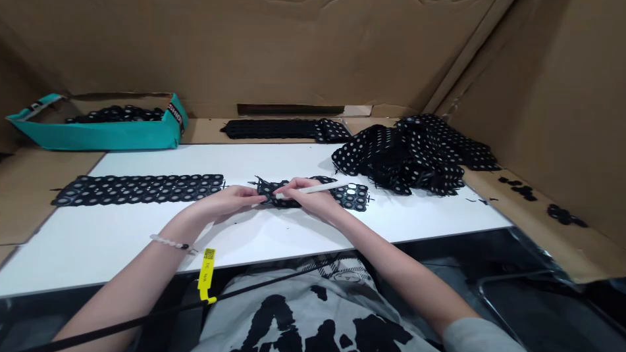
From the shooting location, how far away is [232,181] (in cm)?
46.4

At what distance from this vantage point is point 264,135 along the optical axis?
1.986 ft

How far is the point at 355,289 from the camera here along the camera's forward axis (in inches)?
16.02

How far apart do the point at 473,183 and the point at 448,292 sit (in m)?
0.39

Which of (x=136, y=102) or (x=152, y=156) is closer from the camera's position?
(x=152, y=156)

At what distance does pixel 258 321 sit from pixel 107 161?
21.56 inches

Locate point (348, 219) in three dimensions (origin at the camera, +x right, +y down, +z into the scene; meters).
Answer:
(0.055, 0.092, 0.337)

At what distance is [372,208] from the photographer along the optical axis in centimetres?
44.2

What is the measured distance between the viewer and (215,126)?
63.7cm

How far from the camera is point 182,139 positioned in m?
0.58

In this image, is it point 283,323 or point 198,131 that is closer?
point 283,323

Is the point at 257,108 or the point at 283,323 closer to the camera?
the point at 283,323

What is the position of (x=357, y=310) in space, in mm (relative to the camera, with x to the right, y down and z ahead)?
(66, 265, 303)

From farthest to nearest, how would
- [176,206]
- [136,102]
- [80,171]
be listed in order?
[136,102]
[80,171]
[176,206]

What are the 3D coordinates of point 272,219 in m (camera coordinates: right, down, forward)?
(-0.076, 0.108, 0.388)

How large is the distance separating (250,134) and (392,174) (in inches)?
15.92

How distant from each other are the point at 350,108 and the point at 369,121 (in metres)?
0.11

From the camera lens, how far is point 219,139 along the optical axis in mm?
596

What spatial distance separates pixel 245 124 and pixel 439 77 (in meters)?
0.64

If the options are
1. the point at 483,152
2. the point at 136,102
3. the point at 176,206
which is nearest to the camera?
the point at 176,206

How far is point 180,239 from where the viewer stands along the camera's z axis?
0.920ft

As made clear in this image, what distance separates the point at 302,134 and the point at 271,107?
21.0cm

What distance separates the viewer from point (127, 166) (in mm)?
469
